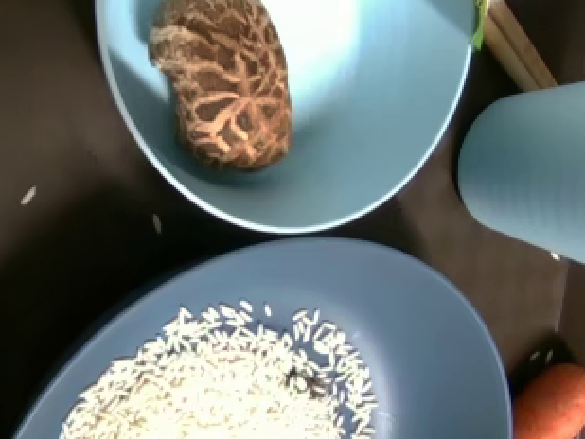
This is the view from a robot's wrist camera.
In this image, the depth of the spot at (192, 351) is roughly 22 centimeters.
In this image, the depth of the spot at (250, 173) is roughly 21 centimeters.
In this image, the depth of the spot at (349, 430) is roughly 27 centimeters.
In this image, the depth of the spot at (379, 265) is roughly 21 centimeters.
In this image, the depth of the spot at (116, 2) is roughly 19 centimeters.
